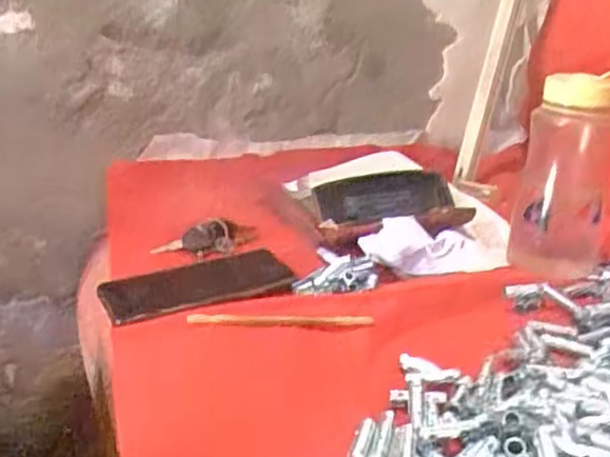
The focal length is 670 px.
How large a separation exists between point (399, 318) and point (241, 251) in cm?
21.3

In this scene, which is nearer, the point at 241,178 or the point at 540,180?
the point at 540,180

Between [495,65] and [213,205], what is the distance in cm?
42.8

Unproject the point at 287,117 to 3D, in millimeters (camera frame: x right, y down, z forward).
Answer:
(-25, -159, 960)

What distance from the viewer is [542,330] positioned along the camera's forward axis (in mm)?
548

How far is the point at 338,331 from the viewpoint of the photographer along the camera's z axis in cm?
52.8

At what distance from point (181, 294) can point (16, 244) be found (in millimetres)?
296

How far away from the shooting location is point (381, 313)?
0.542 m

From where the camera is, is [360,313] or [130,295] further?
[130,295]

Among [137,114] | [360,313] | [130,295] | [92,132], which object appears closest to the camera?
[360,313]

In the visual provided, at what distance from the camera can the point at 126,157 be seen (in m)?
0.817

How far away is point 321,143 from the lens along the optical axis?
867 mm

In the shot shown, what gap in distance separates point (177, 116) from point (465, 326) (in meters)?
0.508

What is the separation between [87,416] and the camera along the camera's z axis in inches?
34.53

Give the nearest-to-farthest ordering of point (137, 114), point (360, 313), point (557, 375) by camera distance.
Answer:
point (557, 375) → point (360, 313) → point (137, 114)

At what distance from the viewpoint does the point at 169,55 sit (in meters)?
0.794

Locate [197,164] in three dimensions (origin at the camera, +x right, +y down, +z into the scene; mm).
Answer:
(-130, -77, 817)

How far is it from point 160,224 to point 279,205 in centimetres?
15.0

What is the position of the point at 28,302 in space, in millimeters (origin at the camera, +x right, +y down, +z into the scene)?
(-331, 89, 815)

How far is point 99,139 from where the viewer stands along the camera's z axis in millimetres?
803

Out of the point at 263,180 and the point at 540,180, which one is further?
the point at 263,180

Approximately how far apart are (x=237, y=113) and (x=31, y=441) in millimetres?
502

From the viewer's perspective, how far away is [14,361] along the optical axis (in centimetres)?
83.4
